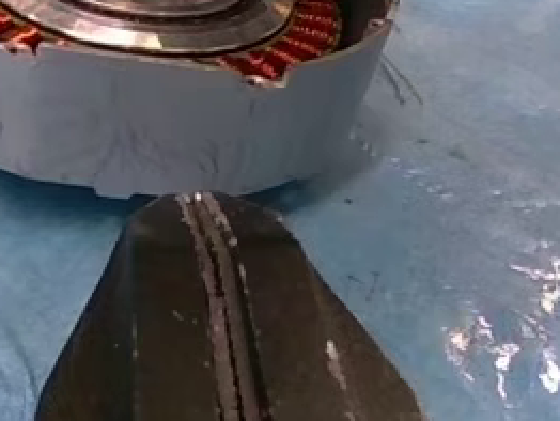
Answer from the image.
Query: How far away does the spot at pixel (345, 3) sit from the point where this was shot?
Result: about 0.167 meters
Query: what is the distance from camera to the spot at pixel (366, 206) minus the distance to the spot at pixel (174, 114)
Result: about 0.036 meters
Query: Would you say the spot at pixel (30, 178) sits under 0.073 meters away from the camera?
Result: nope
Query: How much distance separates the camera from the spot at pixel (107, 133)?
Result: about 0.123 meters
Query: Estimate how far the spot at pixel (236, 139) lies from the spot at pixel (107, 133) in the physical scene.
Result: about 0.020 meters
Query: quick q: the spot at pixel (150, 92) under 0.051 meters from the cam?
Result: nope
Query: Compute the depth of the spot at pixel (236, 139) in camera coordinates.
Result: about 0.130 meters
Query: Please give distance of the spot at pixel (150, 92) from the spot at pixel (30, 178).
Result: about 0.033 meters
